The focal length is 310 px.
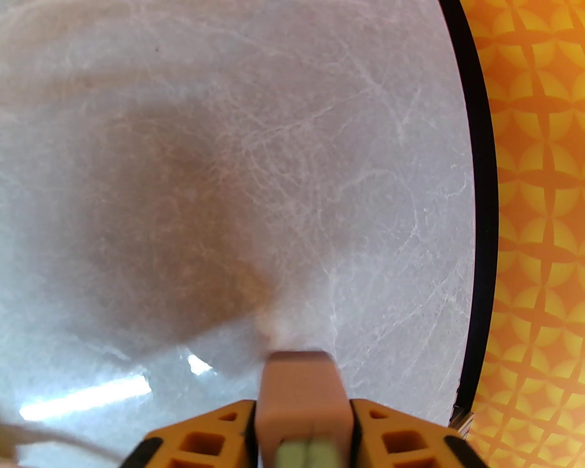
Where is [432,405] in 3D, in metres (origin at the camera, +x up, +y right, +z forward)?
(-0.153, 0.137, 0.249)

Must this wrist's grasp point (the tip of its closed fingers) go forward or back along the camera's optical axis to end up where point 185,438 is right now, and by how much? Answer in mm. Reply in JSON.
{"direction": "back", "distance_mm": 27}

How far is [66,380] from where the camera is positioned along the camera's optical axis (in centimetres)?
8.7

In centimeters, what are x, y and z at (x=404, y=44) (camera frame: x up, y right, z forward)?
(13.4, 7.2, 15.5)

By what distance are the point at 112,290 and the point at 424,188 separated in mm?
180

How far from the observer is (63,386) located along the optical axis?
86mm

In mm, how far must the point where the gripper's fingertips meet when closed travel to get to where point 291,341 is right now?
53

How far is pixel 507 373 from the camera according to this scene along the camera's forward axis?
11.20 inches

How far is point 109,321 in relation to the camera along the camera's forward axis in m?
0.096

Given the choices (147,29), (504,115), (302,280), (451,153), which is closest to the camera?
(147,29)

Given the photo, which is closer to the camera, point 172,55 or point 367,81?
point 172,55

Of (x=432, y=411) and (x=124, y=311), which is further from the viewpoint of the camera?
(x=432, y=411)

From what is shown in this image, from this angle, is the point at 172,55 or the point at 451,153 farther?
the point at 451,153

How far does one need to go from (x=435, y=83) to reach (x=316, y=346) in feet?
0.630

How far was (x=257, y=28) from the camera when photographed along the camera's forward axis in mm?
107

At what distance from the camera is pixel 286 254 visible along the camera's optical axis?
5.25 inches

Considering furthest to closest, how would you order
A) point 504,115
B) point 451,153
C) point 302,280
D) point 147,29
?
point 504,115 > point 451,153 > point 302,280 > point 147,29

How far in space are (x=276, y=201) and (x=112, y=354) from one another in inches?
3.64

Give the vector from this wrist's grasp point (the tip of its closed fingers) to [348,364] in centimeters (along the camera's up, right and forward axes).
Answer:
(-1.8, 2.9, 7.7)

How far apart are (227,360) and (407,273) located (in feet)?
0.393

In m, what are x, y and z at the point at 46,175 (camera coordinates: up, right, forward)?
(0.026, -0.086, 0.076)

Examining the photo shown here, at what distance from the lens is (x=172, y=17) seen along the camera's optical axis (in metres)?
0.087

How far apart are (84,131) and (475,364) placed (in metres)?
0.434

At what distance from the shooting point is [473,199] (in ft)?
0.730

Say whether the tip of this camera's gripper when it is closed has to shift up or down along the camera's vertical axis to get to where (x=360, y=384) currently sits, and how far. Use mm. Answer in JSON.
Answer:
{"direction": "down", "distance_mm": 36}

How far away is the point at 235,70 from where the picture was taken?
10.7 centimetres

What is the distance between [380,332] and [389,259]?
1.80 inches
